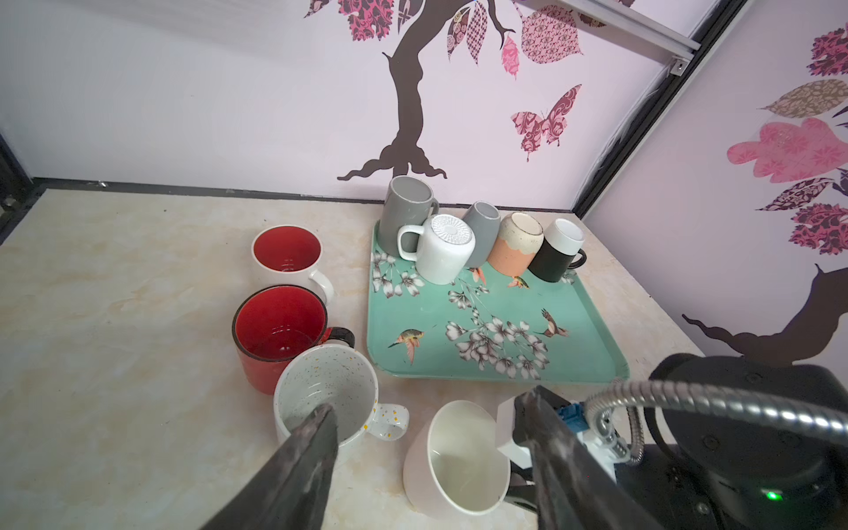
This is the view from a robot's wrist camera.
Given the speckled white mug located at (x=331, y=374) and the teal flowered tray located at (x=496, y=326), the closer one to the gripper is the speckled white mug.
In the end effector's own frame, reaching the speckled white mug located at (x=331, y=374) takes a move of 10.6 cm left, 16.8 cm down and 17.2 cm forward.
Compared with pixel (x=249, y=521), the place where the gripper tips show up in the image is higher.
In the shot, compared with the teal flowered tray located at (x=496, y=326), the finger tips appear lower.
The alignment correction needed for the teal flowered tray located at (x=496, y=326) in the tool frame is 11.4 cm right and 23.9 cm down.
